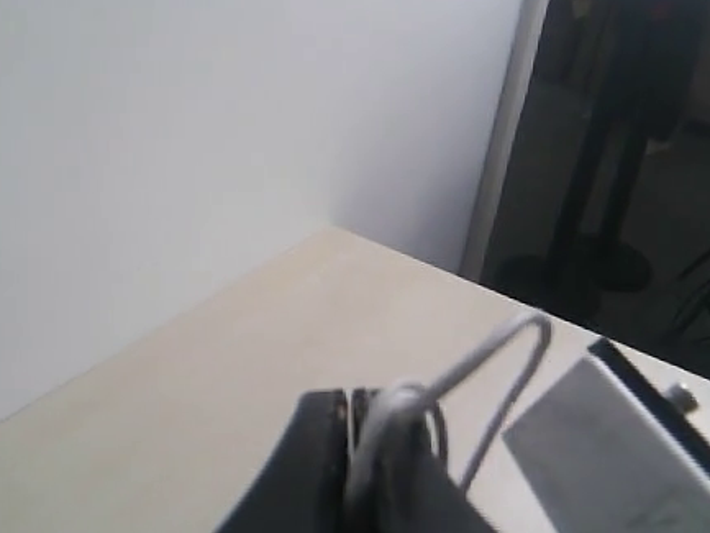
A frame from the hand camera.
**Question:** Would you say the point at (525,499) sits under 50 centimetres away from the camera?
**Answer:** No.

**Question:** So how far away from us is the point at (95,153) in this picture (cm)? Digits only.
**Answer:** 60.7

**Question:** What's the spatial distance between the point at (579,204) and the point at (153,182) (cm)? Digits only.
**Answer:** 196.5

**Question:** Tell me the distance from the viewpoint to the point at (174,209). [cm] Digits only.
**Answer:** 72.1

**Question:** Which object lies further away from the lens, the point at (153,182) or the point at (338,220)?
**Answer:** point at (338,220)

